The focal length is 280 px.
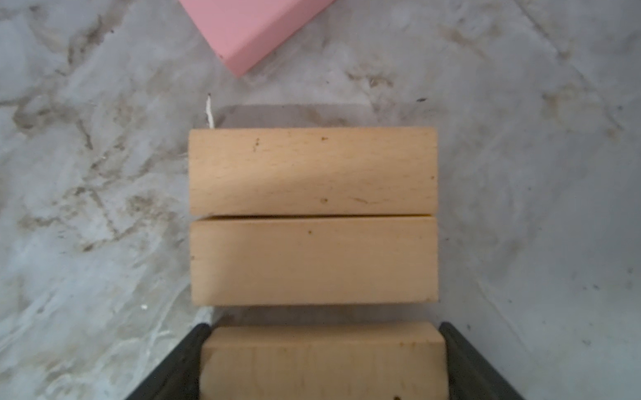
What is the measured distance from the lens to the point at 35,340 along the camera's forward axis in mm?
105

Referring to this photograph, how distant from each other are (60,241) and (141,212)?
0.102 feet

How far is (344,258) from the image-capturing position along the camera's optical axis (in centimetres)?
8.4

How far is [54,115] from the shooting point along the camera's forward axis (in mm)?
98

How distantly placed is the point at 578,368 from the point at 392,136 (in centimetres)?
10.2

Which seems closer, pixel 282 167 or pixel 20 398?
pixel 282 167

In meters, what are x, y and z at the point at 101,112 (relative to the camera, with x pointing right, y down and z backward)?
(-0.078, -0.029, -0.098)

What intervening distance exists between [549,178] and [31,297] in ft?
0.616

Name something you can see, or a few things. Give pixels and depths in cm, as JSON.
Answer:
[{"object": "tan bar", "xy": [323, 380], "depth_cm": 8.7}, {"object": "tower", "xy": [314, 260], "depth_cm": 8.4}]

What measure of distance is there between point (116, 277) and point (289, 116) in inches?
3.23

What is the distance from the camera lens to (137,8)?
9.4 centimetres

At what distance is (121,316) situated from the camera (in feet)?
0.339

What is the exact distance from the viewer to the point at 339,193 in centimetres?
8.3

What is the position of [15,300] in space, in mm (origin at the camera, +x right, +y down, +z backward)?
(-110, 33, -104)

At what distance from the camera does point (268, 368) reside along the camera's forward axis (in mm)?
87

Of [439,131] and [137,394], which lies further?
[439,131]

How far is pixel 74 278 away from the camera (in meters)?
0.103
